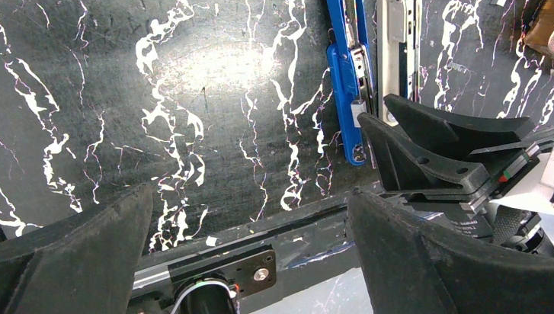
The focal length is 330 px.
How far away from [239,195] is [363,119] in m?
0.151

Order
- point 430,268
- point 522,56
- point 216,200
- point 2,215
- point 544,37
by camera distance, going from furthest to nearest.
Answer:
point 522,56 → point 544,37 → point 216,200 → point 2,215 → point 430,268

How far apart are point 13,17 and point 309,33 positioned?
231mm

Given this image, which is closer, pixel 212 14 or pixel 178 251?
pixel 212 14

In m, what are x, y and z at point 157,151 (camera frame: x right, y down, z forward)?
(-0.109, -0.005, 0.294)

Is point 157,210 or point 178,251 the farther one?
point 178,251

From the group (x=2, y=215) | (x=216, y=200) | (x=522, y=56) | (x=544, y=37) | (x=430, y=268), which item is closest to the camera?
(x=430, y=268)

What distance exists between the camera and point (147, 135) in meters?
0.283

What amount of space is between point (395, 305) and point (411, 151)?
192 millimetres

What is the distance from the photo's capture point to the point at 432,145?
0.310 m

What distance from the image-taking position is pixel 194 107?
0.290 meters

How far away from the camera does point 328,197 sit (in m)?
0.422

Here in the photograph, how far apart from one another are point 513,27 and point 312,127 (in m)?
0.292

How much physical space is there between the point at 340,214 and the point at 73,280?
1.296 ft

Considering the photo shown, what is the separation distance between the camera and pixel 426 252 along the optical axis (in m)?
0.086

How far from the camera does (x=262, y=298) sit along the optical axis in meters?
0.458

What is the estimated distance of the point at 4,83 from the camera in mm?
220

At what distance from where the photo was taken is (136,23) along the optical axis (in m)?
0.239

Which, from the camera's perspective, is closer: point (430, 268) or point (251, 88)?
point (430, 268)

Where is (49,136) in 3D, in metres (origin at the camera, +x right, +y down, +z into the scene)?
(-0.181, -0.017, 0.248)

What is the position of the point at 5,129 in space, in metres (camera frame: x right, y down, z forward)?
(-0.205, -0.021, 0.232)

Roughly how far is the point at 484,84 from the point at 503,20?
78 mm

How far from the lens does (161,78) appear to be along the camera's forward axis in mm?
266
